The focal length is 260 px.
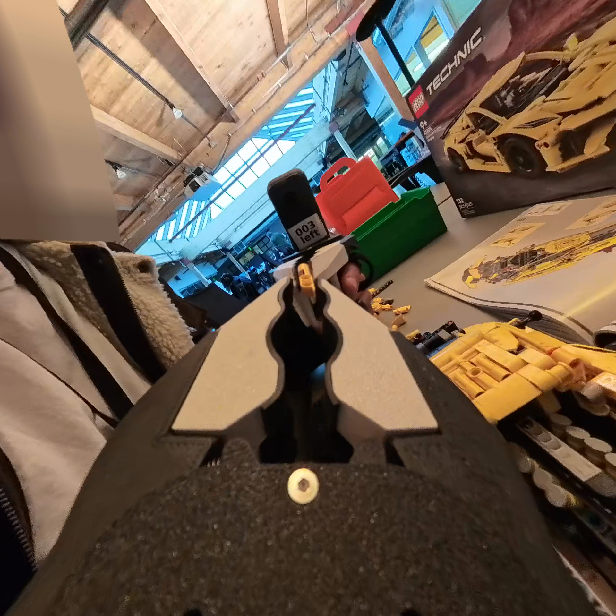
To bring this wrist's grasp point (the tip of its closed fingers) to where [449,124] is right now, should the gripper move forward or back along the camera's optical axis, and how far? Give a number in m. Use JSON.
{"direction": "forward", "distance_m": 0.282}

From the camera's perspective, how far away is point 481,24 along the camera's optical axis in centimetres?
31.5

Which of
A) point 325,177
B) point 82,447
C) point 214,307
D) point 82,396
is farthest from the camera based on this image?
point 214,307

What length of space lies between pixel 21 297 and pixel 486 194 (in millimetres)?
638

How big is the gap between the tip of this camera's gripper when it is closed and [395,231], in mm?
470

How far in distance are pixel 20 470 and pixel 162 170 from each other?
565.1 centimetres

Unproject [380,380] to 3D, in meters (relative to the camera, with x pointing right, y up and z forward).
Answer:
(0.021, -0.021, 0.076)

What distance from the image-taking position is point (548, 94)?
29.9 cm

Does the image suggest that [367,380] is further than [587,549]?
No

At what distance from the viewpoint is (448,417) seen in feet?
0.22

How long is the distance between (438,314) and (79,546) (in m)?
0.36

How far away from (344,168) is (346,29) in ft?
15.43

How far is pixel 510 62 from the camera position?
312 millimetres

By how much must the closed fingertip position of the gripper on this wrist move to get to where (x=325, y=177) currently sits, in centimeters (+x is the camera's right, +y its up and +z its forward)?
(7.4, 51.9, 90.4)

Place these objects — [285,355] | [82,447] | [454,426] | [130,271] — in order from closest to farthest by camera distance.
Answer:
[454,426]
[82,447]
[130,271]
[285,355]

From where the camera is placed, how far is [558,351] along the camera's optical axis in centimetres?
12.4

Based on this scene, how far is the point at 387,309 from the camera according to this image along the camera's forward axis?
0.43 metres

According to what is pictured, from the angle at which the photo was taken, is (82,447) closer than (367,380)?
No

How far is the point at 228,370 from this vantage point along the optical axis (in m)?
0.08

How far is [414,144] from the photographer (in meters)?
3.99

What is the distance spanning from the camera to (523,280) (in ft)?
0.87

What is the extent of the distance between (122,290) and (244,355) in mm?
247

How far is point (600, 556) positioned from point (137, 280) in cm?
38.6

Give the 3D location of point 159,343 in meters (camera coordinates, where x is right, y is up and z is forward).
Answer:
(-0.162, -0.039, 0.282)

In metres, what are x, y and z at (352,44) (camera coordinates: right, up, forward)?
(0.829, 4.912, 4.823)

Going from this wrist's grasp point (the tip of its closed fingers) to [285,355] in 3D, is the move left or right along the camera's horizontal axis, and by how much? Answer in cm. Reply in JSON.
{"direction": "left", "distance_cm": 3.3}

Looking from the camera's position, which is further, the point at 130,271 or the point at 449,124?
the point at 449,124
